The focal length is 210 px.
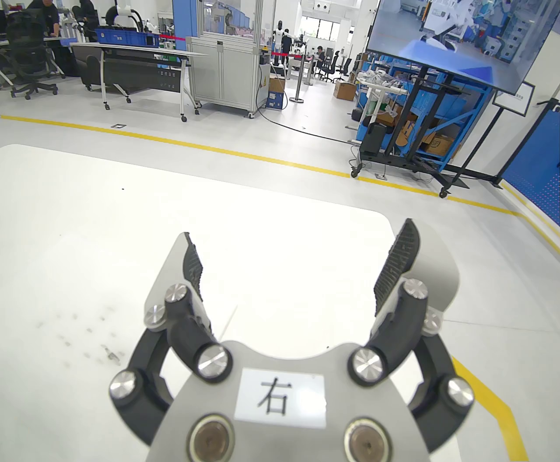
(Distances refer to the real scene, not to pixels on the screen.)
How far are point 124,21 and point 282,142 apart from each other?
2973mm

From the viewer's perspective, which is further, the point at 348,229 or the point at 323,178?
the point at 323,178

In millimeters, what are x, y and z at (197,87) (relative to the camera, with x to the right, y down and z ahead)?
(-1157, -1852, 2842)

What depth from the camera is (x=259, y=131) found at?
2671 mm

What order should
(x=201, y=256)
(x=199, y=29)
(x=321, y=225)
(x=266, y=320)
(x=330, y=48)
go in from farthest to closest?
(x=330, y=48) > (x=199, y=29) > (x=321, y=225) > (x=201, y=256) > (x=266, y=320)

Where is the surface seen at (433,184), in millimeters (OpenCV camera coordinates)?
(1722, -383, 2272)

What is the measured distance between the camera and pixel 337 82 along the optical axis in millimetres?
5146

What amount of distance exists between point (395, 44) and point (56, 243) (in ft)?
7.64

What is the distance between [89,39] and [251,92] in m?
2.87

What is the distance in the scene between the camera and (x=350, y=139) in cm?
289.5

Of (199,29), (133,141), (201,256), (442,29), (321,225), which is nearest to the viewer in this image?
(201,256)

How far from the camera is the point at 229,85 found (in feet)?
9.16

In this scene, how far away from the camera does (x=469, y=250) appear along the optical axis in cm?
153.3

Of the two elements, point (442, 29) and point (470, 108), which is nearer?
point (442, 29)

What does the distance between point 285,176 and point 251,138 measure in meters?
0.85

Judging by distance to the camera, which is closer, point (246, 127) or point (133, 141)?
point (133, 141)

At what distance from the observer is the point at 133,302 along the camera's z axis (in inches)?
10.36

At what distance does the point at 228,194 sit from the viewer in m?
0.46

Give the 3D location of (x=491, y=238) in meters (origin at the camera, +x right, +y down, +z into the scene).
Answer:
(1.852, 0.170, 1.703)

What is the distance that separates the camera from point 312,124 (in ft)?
10.33

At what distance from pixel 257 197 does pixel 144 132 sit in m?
2.42

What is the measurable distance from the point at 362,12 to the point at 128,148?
626.9cm

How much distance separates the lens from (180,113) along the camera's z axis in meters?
2.57
